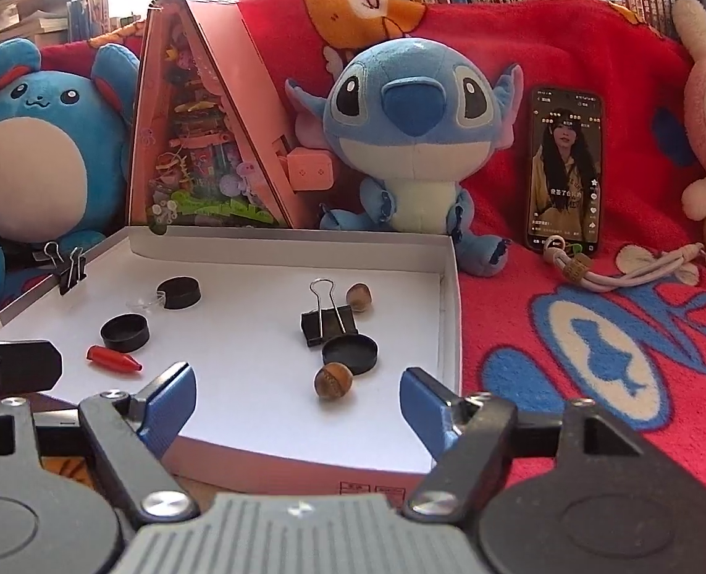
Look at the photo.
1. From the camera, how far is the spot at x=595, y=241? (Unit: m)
0.401 m.
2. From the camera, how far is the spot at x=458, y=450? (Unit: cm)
7.4 cm.
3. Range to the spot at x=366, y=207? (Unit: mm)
380 mm.
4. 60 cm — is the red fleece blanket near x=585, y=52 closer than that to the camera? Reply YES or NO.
YES.
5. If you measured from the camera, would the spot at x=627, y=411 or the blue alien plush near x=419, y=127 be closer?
The spot at x=627, y=411.
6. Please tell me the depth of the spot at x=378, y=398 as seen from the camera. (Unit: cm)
25.2 cm.
